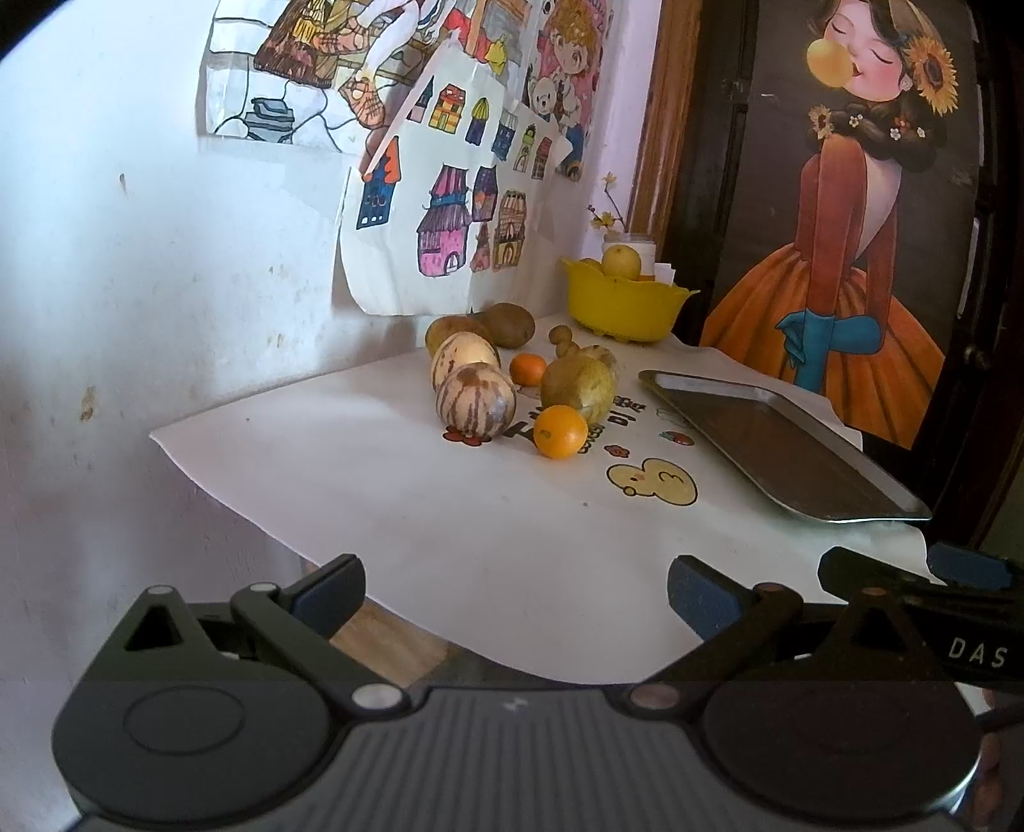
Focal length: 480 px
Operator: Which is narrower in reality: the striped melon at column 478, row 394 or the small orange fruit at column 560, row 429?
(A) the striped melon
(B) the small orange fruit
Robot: (B) the small orange fruit
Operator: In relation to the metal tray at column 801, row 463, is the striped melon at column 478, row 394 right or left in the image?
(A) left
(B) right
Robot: (A) left
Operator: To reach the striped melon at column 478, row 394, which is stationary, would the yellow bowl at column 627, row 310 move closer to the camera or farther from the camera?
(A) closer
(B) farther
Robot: (A) closer
